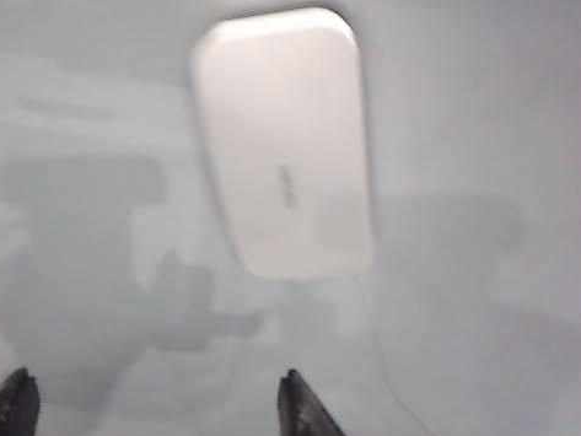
Could you tell me the width of the item at column 284, row 145?

Approximately 6.5 centimeters.

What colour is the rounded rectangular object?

White.

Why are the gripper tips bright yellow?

They aren't yellow; the gripper tips are dark, nearly black.

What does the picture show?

A blurry white object with rounded corners lies on a pale grey surface with shadows or reflections, and dark gripper tips show at the bottom edge.

